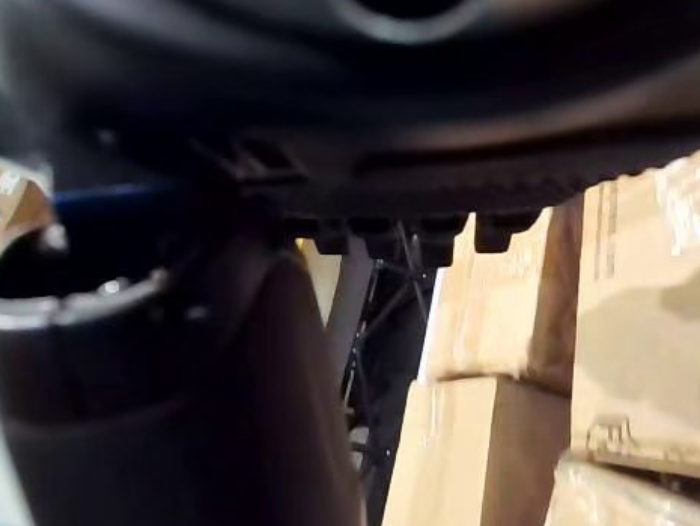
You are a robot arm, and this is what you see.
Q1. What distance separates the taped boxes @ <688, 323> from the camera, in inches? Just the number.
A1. 6.2

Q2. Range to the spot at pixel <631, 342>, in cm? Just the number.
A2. 17.7

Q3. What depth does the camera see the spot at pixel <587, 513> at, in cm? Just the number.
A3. 17.4

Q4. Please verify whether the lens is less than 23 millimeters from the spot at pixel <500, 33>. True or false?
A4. false

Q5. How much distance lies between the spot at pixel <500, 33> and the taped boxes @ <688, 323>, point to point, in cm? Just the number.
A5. 15.8

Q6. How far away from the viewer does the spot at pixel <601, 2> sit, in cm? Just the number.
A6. 4.7

